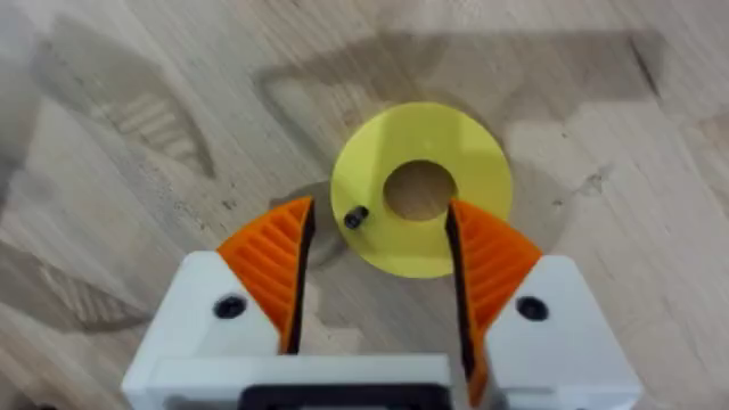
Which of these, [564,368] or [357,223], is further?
[357,223]

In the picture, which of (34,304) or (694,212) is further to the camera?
(34,304)

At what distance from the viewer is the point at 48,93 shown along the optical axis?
0.220m

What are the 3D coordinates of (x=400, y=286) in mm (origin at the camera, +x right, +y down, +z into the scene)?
(18, 50, 237)

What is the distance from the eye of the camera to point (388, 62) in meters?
0.204

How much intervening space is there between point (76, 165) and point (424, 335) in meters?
0.218

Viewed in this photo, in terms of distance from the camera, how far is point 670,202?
0.701ft

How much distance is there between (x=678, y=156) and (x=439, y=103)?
0.122 metres

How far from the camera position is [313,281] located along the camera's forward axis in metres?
0.240

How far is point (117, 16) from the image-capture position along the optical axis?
0.679ft

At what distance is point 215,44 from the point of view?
0.208 m

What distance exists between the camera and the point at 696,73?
0.196 metres

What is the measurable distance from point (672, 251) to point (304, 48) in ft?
0.717

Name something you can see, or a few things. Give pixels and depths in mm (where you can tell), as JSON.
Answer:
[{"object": "small dark screw", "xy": [354, 216], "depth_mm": 200}, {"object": "flat yellow ring-shaped disc", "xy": [422, 193]}]

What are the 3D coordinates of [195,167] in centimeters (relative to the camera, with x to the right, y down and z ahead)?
(-9.4, -1.7, 22.6)

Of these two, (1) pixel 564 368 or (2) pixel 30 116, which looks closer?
(1) pixel 564 368

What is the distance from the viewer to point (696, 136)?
204 mm

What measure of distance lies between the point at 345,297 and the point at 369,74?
125 millimetres
